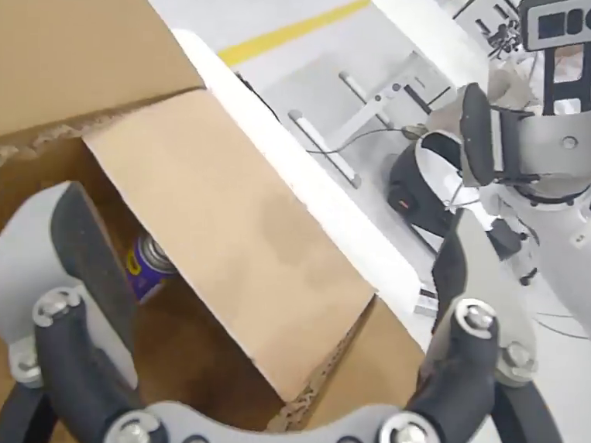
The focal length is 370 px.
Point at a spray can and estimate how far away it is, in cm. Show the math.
Location: (149, 269)
Opposite edges: (129, 249), (160, 288)
Span in pixels = sqrt((160 - 129)**2 + (288 - 249)**2) = 50 px
True span ~ 4.0 cm
Depth = focal length * true span / span in pixels = 370 * 4.0 / 50 = 29.6 cm
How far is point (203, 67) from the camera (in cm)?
58.5
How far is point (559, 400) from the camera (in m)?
1.98
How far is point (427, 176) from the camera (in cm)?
175.5
